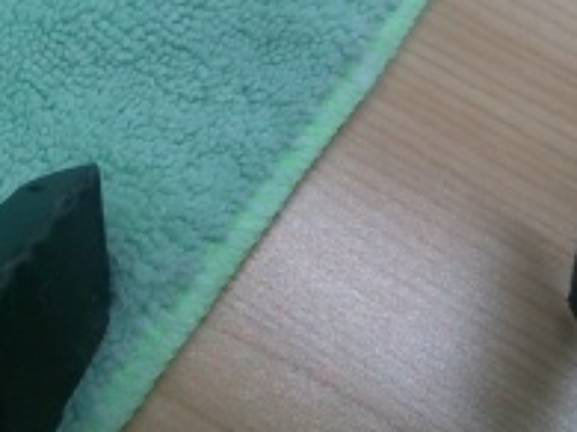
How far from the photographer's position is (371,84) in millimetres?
120

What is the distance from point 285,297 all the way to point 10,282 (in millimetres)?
50

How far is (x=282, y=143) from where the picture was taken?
114mm

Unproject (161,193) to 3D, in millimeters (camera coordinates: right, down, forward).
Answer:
(-21, -4, 106)

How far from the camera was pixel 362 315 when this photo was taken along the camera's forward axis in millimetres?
106

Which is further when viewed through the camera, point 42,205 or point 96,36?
point 96,36

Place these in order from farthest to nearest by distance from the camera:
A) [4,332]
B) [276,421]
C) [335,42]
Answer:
[335,42]
[276,421]
[4,332]

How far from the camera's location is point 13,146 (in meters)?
0.095

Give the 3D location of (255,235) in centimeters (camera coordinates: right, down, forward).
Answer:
(-0.6, 0.3, 10.9)

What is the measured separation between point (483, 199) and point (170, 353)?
0.059m

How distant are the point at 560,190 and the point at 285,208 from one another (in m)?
0.049

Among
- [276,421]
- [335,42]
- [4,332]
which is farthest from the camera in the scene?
[335,42]

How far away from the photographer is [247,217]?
0.360 feet

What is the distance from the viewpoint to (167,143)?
0.102 meters

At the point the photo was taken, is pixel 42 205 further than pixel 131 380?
No

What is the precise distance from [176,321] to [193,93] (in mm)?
39

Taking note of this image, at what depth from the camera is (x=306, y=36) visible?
4.79 inches

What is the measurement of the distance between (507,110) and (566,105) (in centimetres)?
1.2

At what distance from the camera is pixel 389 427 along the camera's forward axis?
101 millimetres

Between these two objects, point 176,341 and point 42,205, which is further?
point 176,341

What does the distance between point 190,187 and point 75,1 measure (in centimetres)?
3.7

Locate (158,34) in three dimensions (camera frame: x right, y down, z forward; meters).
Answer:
(-0.021, -0.030, 0.103)

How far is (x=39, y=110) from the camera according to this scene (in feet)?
0.319
